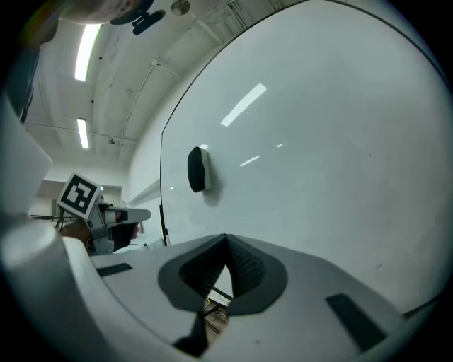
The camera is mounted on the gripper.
How much jaw opening does the eraser require? Give it in inches. Round it. 2 in.
Distance of the eraser from the lens? Give it in inches. Round it. 10 in.
Measure the eraser for me, longest side. Give it in inches. Round it. 4 in.
